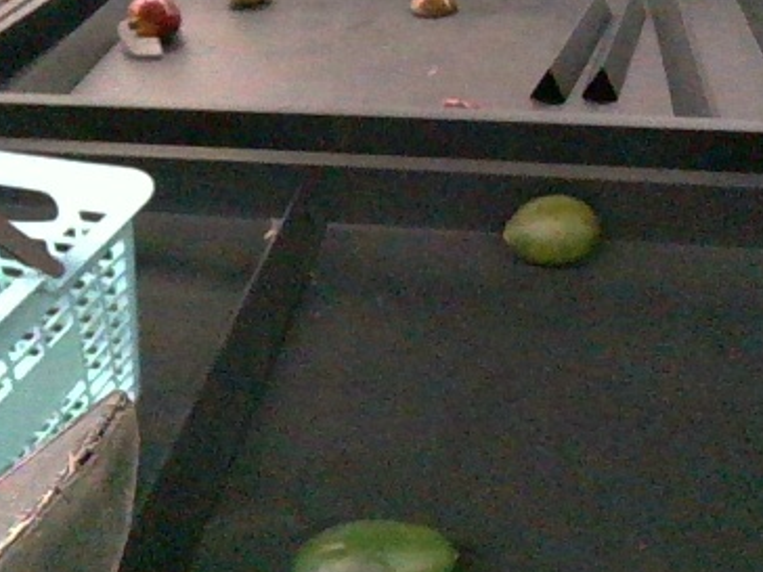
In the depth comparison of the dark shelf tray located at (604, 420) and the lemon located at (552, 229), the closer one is the dark shelf tray.
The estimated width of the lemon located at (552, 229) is 9.3cm.
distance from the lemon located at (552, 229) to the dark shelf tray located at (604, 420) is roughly 21.0cm
